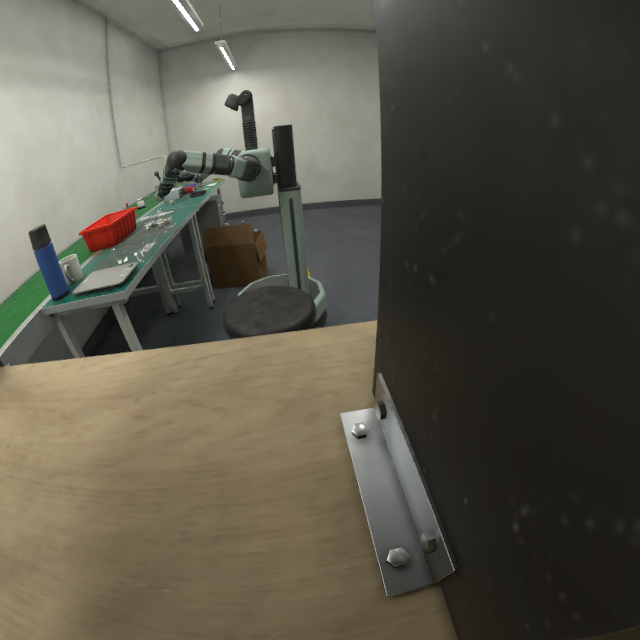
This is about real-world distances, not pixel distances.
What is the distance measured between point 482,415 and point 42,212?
2.193 m

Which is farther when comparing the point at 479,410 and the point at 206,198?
the point at 206,198

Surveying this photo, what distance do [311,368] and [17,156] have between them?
2050 millimetres

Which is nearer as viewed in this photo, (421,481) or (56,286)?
(421,481)

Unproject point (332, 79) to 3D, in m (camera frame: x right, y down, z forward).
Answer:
(0.168, -3.228, 3.340)

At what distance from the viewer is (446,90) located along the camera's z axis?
61 millimetres

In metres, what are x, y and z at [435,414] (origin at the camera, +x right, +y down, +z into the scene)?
(0.041, 0.033, 0.102)

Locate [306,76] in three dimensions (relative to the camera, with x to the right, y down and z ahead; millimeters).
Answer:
(-179, -3229, 3278)

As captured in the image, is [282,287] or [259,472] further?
[282,287]

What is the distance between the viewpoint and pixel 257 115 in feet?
11.478

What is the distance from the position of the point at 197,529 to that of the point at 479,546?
0.128m

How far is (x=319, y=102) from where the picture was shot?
11.519 feet

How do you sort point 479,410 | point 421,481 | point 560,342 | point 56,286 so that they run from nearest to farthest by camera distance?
point 560,342, point 479,410, point 421,481, point 56,286

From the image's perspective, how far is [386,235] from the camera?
132 millimetres

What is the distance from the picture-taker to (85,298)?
2.637 ft

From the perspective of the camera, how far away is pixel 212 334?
1901 mm

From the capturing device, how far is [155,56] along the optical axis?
8.726ft

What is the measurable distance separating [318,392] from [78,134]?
263.4 centimetres

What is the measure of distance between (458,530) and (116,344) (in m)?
2.302

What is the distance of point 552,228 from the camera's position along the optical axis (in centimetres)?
4.2

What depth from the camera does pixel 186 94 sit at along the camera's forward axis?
10.320ft

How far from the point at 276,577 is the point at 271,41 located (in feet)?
15.542

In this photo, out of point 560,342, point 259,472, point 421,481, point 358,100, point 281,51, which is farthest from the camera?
point 358,100
